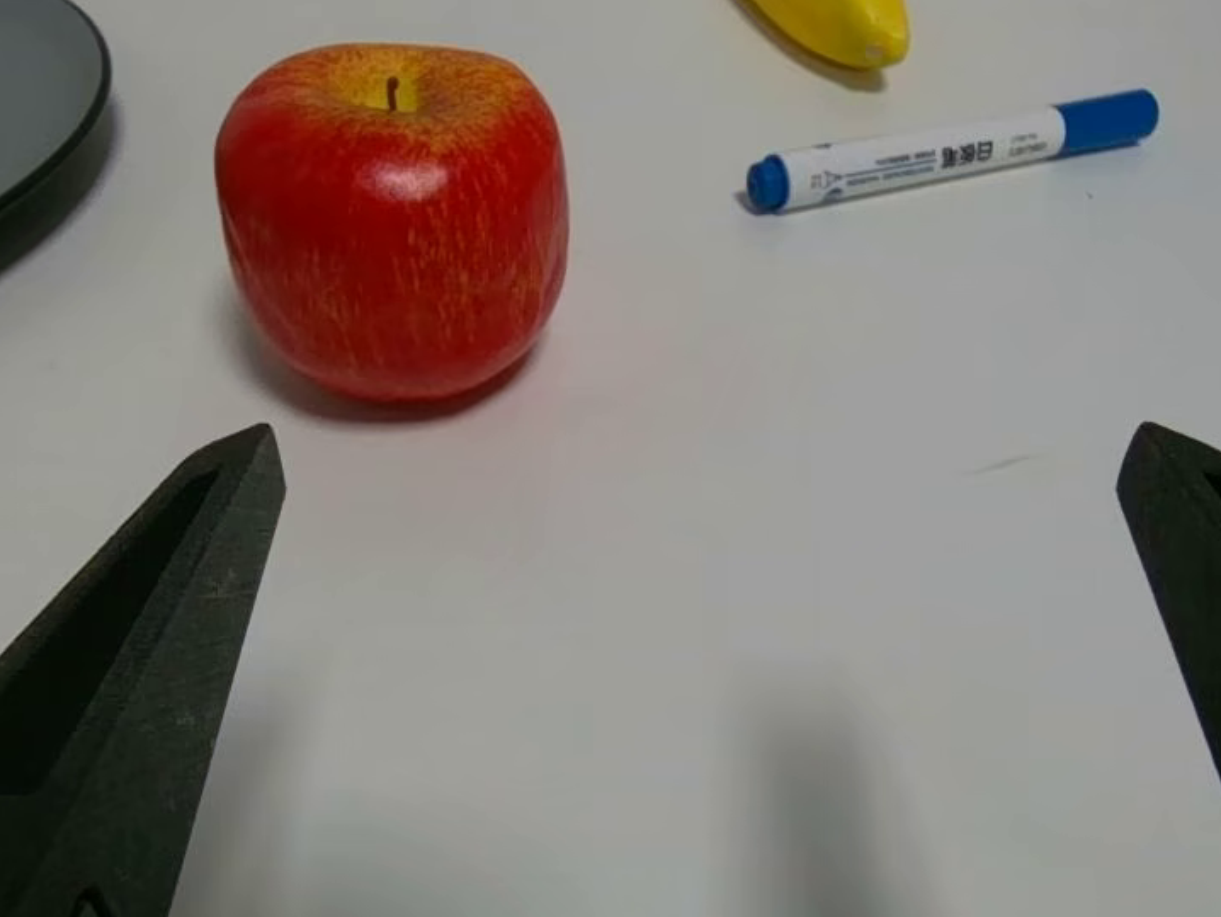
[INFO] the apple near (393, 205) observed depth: 216 mm
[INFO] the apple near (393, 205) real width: 73 mm
